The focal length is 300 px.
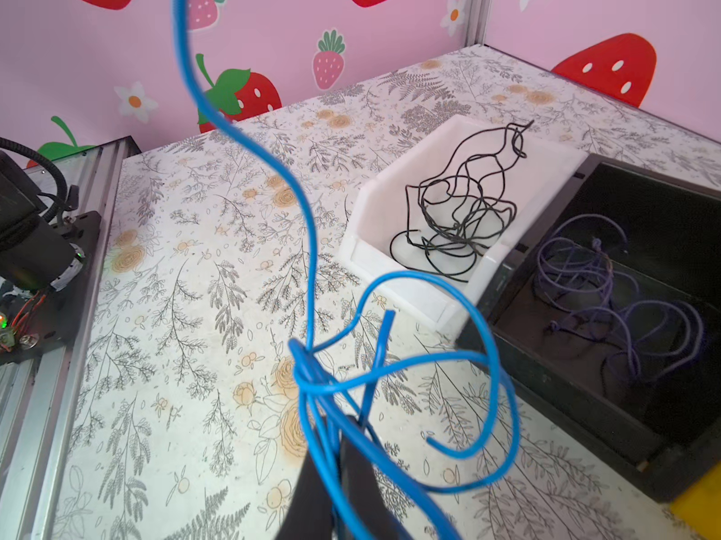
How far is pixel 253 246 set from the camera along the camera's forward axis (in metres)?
0.337

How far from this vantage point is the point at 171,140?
1.823ft

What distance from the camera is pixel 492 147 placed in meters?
0.298

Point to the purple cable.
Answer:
(602, 289)

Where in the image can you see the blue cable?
[312,236]

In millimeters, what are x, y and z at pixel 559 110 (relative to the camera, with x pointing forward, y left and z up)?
(447, -280, 213)

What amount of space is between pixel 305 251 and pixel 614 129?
422mm

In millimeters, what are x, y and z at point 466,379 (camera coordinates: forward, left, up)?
(237, -78, -77)

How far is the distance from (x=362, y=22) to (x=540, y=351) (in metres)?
0.608

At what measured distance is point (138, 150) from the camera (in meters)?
0.542

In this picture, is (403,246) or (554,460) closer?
(554,460)

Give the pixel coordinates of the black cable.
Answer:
(458, 219)

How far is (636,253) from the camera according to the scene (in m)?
0.271

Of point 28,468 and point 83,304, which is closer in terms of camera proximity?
point 28,468

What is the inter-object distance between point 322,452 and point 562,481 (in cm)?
19.5

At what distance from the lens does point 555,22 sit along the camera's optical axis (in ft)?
1.714

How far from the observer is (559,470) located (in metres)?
0.201

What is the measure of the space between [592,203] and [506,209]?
0.253ft

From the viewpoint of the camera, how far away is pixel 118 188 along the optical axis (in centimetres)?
43.2

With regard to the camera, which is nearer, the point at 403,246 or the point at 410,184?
the point at 410,184
